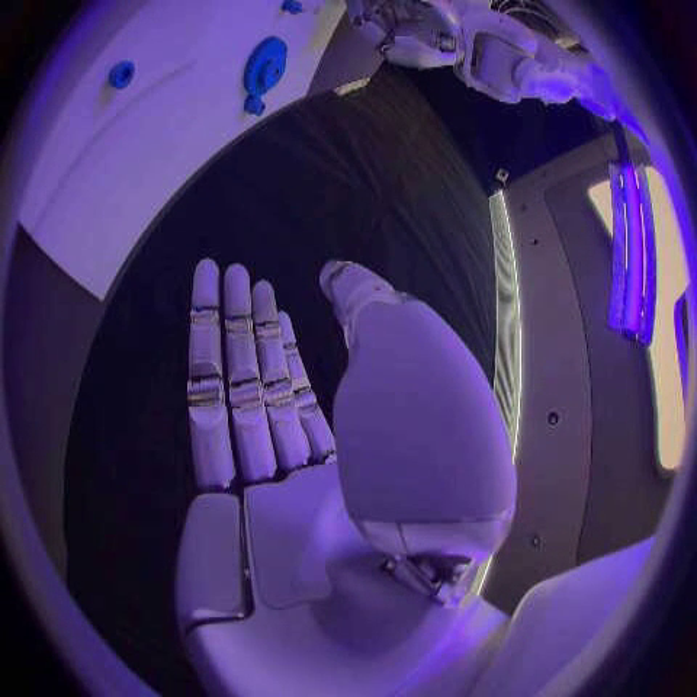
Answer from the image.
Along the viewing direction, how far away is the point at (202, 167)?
150 millimeters.
